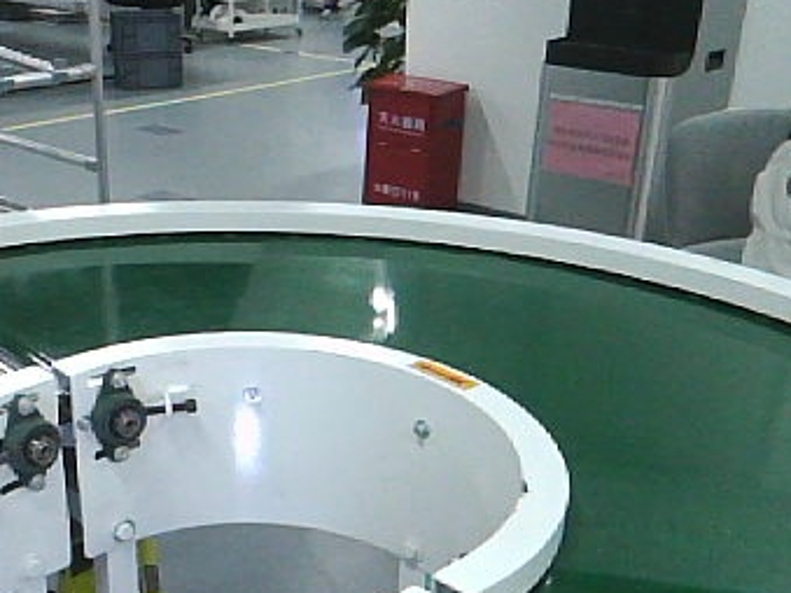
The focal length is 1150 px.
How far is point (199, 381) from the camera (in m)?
1.273
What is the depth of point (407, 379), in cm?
121.0
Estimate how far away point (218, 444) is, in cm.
131.3
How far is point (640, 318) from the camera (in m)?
1.544
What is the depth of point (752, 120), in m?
2.257
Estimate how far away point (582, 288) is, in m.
1.590
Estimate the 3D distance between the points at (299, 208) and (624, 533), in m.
0.904
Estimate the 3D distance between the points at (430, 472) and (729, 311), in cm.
53.9
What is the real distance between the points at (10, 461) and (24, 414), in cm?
4.9
